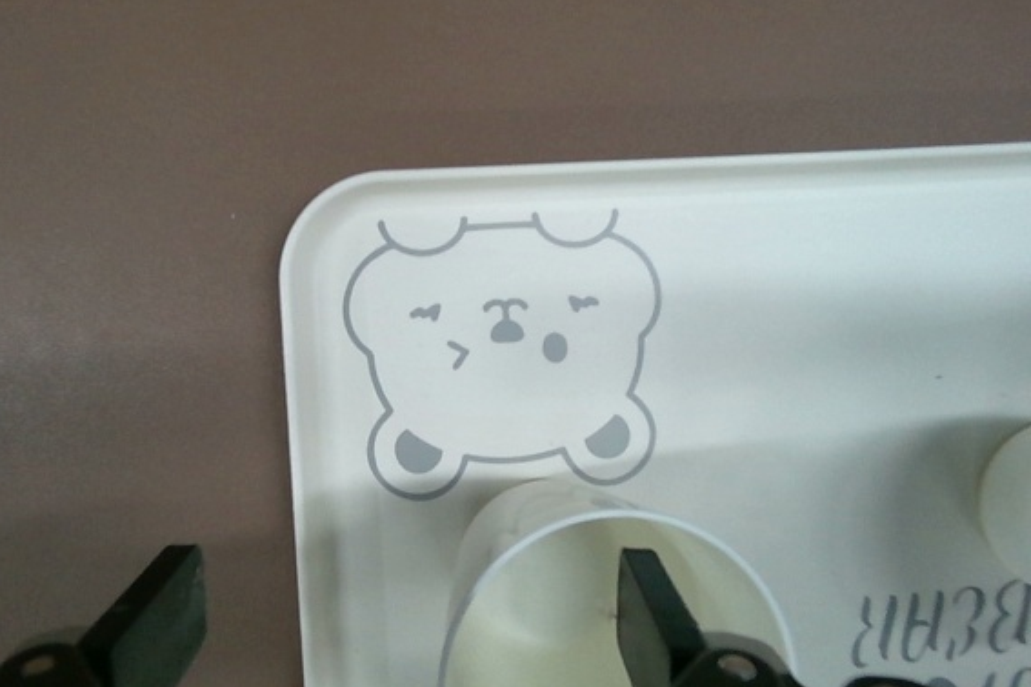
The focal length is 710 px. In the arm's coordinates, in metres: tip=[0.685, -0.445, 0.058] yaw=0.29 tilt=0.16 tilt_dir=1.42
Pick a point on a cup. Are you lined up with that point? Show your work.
Cup: at (531, 666)
Where the gripper would land: (410, 525)
Error right in the picture ≈ 0.038 m
Error up in the picture ≈ -0.046 m
Picture right, in the arm's axes = (cos(yaw), sin(yaw)) = (cos(0.29), sin(0.29)) = (0.958, 0.286)
Picture up, in the arm's axes = (-sin(yaw), cos(yaw)) = (-0.286, 0.958)
Move = error right × picture right + error up × picture up = 0.038 × (0.958, 0.286) + (-0.046) × (-0.286, 0.958) = (0.050, -0.033) m
Target = tip + move = (0.685, -0.445) + (0.050, -0.033) = (0.735, -0.478) m
Length of the move = √(0.050² + (-0.033)²) = 0.060 m
Lined up (within 0.02 m)? 0.060 ≥ 0.02, so no
